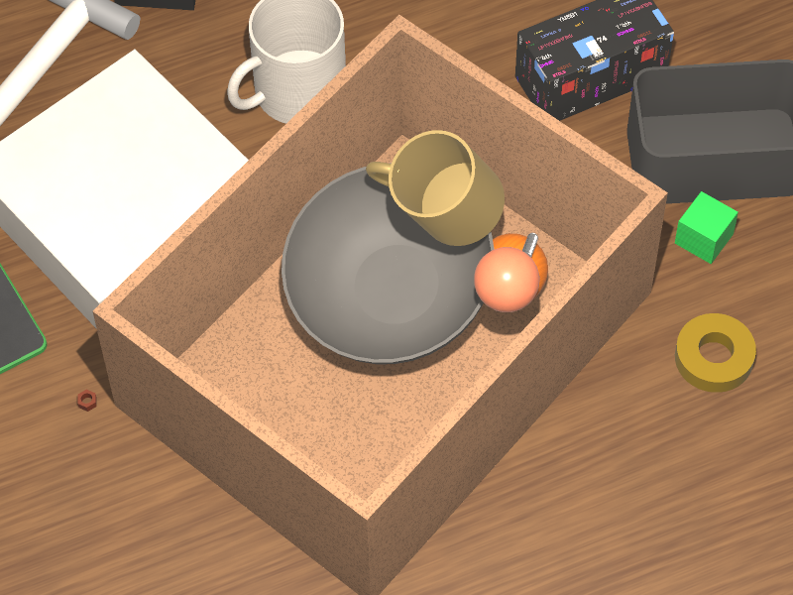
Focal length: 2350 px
The estimated distance from the spot at pixel <274, 68> to the block at pixel <706, 227> is 0.43 metres.
From the viewpoint of this photo, the box at pixel <108, 178> is 2.15 metres away.
The distance from the spot at pixel <223, 499> to the box at pixel <108, 178> is 0.32 metres.
